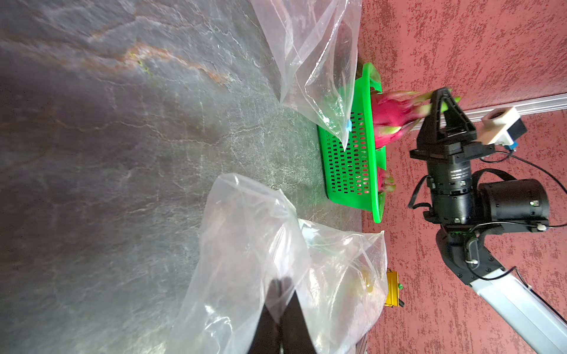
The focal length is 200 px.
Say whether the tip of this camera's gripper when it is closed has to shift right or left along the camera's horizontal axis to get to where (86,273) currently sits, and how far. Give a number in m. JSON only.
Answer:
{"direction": "left", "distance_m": 0.091}

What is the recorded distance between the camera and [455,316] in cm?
64.1

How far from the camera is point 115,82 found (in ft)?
0.347

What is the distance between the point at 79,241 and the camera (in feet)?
0.298

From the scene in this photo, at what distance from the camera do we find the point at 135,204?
0.111 metres

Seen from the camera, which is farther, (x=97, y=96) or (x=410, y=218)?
(x=410, y=218)

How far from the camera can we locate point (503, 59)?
0.469m

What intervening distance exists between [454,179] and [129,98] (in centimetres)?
40.9

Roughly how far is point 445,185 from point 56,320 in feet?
1.409

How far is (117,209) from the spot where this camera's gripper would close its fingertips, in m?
0.093

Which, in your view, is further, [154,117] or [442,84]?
[442,84]

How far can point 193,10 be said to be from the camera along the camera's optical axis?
0.492 feet

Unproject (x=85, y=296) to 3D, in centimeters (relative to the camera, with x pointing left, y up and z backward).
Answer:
(9.1, -5.3, -9.2)

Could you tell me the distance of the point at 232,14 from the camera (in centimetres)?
18.7

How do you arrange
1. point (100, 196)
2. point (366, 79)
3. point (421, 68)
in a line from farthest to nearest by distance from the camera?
point (421, 68)
point (366, 79)
point (100, 196)

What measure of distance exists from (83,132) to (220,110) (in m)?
0.092

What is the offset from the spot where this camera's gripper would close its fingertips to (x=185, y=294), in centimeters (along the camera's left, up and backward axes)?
(6.5, -2.5, -3.9)

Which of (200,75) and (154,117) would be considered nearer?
(154,117)

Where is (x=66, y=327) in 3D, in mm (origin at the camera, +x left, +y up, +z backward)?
(94, -62, -86)

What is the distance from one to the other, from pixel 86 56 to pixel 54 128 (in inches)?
1.43

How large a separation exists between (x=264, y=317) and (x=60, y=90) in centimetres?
12.5

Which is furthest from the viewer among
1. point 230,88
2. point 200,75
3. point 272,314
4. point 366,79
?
point 366,79

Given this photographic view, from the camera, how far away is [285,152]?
10.46 inches

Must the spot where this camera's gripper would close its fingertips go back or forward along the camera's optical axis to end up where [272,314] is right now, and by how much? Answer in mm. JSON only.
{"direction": "back", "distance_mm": 24}

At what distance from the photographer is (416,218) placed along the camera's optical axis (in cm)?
73.9

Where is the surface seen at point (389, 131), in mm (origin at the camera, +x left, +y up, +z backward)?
(-190, 73, -350)

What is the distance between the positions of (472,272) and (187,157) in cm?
42.1
